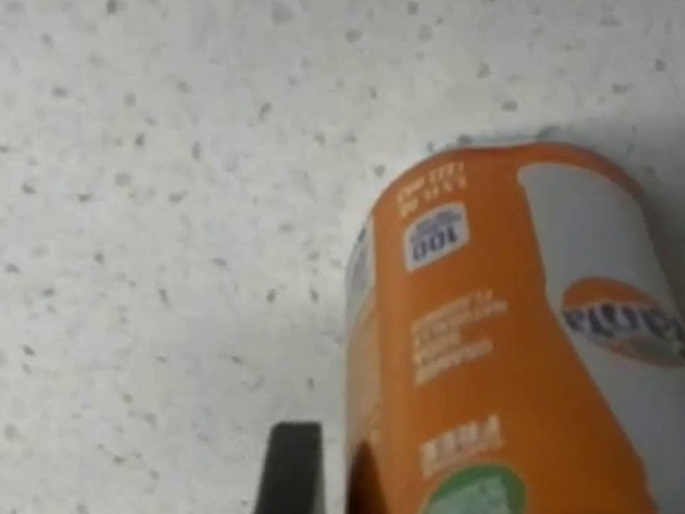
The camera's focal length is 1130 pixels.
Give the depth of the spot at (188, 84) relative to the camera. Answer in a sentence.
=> The spot at (188, 84) lies at roughly 19.0 centimetres from the camera.
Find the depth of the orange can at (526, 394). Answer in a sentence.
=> Along the camera's viewing axis, the orange can at (526, 394) is 13.7 centimetres out.
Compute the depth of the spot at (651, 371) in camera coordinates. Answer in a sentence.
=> The image puts the spot at (651, 371) at a depth of 14.1 centimetres.
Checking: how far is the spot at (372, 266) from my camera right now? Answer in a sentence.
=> The range from the camera to the spot at (372, 266) is 18.1 centimetres.
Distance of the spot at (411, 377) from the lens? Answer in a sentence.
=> The estimated depth of the spot at (411, 377) from the camera is 15.0 centimetres.
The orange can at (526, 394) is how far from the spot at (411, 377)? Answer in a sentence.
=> The spot at (411, 377) and the orange can at (526, 394) are 1.9 centimetres apart.
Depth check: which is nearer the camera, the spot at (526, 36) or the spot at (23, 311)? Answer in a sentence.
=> From the camera's viewpoint, the closer of the spot at (526, 36) and the spot at (23, 311) is the spot at (526, 36).
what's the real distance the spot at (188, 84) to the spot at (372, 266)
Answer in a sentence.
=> A string stretched from the spot at (188, 84) to the spot at (372, 266) would measure 4.3 centimetres.
